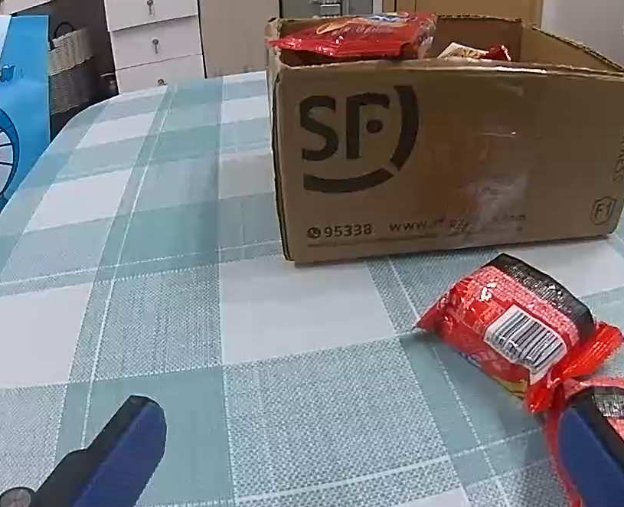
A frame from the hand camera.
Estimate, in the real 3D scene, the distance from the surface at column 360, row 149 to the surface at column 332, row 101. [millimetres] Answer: Roughly 34 mm.
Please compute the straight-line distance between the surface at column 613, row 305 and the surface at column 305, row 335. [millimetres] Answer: Roughly 200 mm.
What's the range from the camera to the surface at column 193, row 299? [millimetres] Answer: Roughly 296 mm.
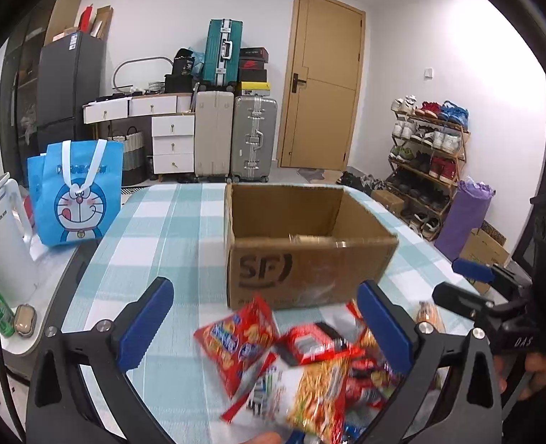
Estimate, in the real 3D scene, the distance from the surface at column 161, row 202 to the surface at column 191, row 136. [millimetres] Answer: Roughly 1771 mm.
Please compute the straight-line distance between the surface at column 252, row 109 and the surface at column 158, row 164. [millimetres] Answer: Roughly 1186 mm.
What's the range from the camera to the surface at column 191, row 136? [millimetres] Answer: Roughly 2068 mm.
